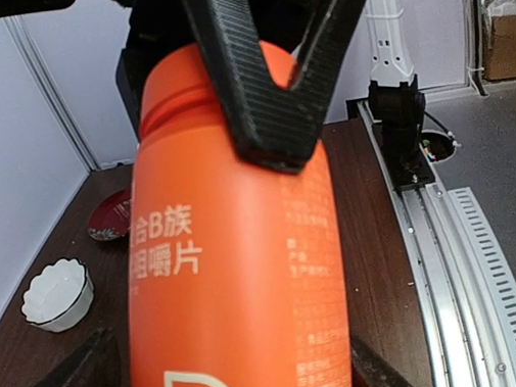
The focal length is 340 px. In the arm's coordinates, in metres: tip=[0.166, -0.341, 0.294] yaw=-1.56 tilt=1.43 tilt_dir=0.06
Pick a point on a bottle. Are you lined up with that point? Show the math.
Bottle: pixel (239, 309)
Going straight down, the gripper lands at: (224, 350)
Offset right in the image: about 0.017 m
Offset up in the image: about -0.015 m (measured parallel to the ground, though from here the point appears above the landing spot)
Image right, in the arm's axes = (cos(yaw), sin(yaw)) = (cos(-1.56), sin(-1.56)) = (0.011, -1.000)
Image up, in the arm's axes = (-sin(yaw), cos(yaw)) = (1.000, 0.011)
Move = offset right * image right + offset up * image up = 0.017 * (0.011, -1.000) + (-0.015) * (1.000, 0.011) = (-0.015, -0.017) m
New position = tip + move = (0.166, -0.341) + (-0.015, -0.017) = (0.151, -0.358) m
Distance to move = sqrt((-0.015)^2 + (-0.017)^2) = 0.023 m
Lined up (within 0.02 m)? 0.023 >= 0.02, so no
